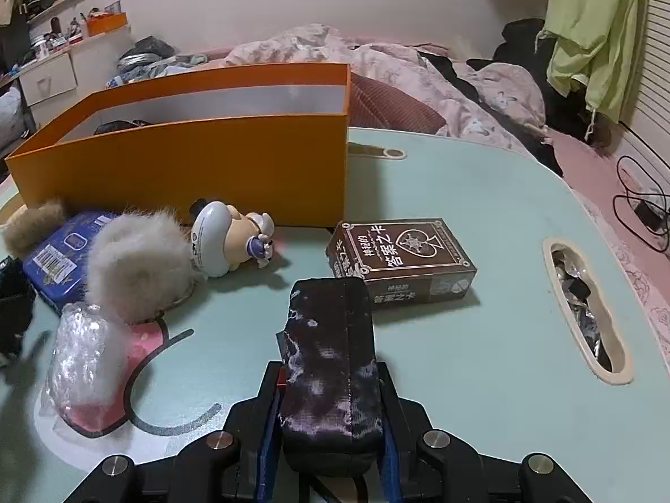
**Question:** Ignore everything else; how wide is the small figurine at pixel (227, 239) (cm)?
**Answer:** Roughly 4 centimetres

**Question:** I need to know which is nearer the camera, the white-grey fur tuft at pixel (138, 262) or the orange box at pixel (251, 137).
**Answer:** The white-grey fur tuft

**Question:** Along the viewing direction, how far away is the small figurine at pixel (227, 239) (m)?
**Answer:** Roughly 0.15 metres

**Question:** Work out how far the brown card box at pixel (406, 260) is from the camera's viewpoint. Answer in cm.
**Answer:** Roughly 14 centimetres

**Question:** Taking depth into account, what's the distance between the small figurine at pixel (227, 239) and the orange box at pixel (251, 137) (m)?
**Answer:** Roughly 0.05 metres

